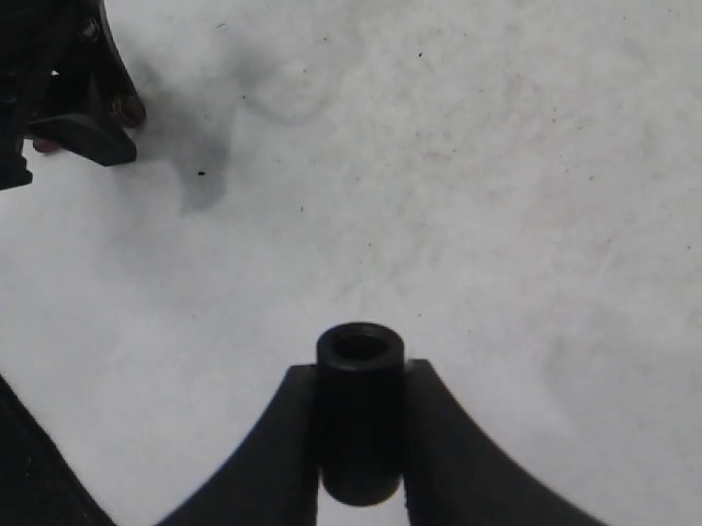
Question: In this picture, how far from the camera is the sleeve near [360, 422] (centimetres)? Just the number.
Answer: 10.2

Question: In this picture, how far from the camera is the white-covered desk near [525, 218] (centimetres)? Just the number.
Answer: 24.8

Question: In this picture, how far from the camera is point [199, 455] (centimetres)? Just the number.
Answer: 25.6

